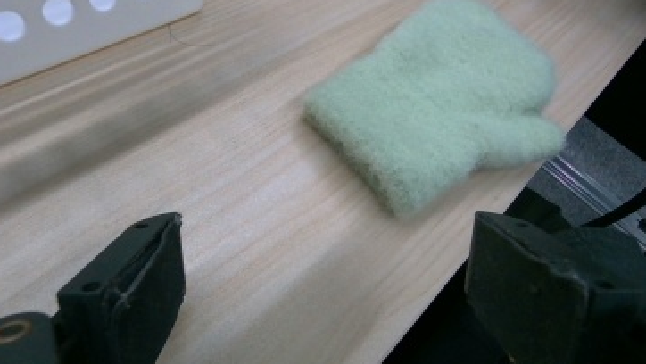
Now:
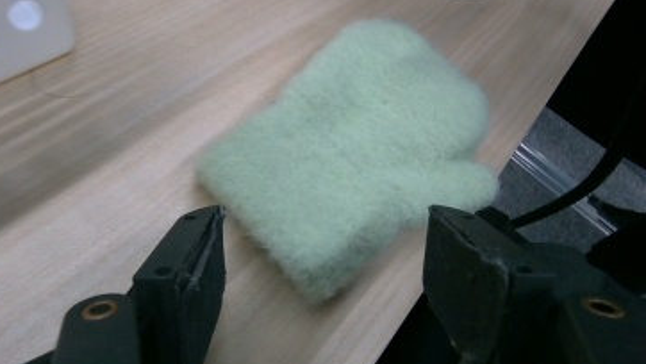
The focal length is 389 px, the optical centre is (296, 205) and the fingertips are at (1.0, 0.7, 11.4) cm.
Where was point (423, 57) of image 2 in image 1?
[497, 28]
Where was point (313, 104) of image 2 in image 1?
[404, 56]
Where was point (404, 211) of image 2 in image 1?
[482, 145]
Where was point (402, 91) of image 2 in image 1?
[478, 54]
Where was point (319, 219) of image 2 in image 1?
[412, 142]
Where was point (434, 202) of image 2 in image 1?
[507, 143]
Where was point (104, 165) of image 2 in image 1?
[228, 98]
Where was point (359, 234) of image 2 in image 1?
[445, 158]
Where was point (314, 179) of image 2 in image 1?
[406, 114]
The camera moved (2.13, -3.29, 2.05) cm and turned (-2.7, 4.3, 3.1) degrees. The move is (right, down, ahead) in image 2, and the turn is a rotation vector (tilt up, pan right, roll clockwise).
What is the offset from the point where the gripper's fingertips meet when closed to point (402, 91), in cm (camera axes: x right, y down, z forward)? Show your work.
Match in image 1: (478, 54)
Lens distortion: small
Without the rotation = (478, 54) rotated by (2.7, -4.3, -3.1) degrees = (438, 29)
Disparity in y = 29 - 91 = -62 px
Pixels from centre = 29 - 205 = -176 px
Depth = (focal length · move down - pixels from centre · move ahead) / disparity = (389 · (-3.29) - (-176) · 2.05) / (-62) = (-1279.81 - (-360.8)) / (-62) = -919.01 / (-62) = 14.8 cm
Right of the camera = (x - centre x) · depth / focal length = (402 - 296) · 14.8 / 389 = 4.0 cm
Down from the camera = (y - centre y) · depth / focal length = (91 - 205) · 14.8 / 389 = -4.3 cm
Offset = (right, down, depth) - fingertips = (4.0, -4.3, 14.8) - (1.0, 0.7, 11.4) = (3.0, -5.0, 3.4) cm
If I closed now, would that point be between the fingertips? no
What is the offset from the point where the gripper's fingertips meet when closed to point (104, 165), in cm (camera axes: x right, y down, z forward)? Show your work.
Match in image 1: (228, 98)
Lens distortion: small
Without the rotation = (228, 98) rotated by (2.7, -4.3, -3.1) degrees = (190, 81)
Disparity in x = 190 - 104 = 86 px
Pixels from centre = 190 - 296 = -106 px
Depth = (focal length · move right - pixels from centre · move ahead) / disparity = (389 · 2.13 - (-106) · 2.05) / 86 = (828.57 - (-217.3)) / 86 = 1045.87 / 86 = 12.2 cm
Right of the camera = (x - centre x) · depth / focal length = (104 - 296) · 12.2 / 389 = -6.0 cm
Down from the camera = (y - centre y) · depth / focal length = (165 - 205) · 12.2 / 389 = -1.3 cm
Offset = (right, down, depth) - fingertips = (-6.0, -1.3, 12.2) - (1.0, 0.7, 11.4) = (-7.0, -2.0, 0.8) cm
If I closed now, would that point be between the fingertips? no
